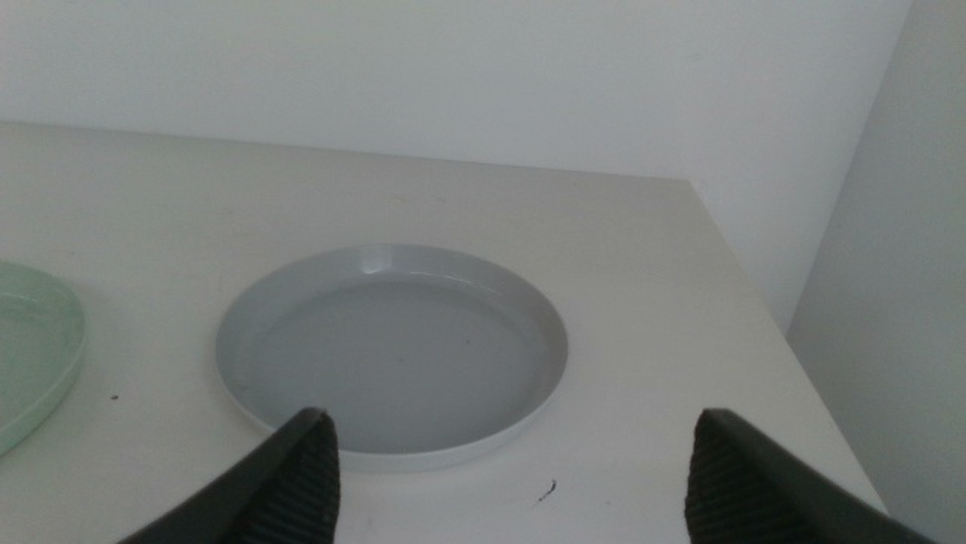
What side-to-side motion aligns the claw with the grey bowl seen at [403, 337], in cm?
5 centimetres to the left, approximately.
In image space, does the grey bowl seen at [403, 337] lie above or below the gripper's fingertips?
In the camera image, the grey bowl seen at [403, 337] is above the gripper's fingertips.
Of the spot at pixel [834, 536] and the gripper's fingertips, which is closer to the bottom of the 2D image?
The spot at pixel [834, 536] is nearer the bottom of the 2D image than the gripper's fingertips.
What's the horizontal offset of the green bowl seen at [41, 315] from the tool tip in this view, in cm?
Roughly 26 centimetres to the left.
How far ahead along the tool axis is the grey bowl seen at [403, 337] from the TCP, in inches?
The grey bowl seen at [403, 337] is 10 inches ahead.
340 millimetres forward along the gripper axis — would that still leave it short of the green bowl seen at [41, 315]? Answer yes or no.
no
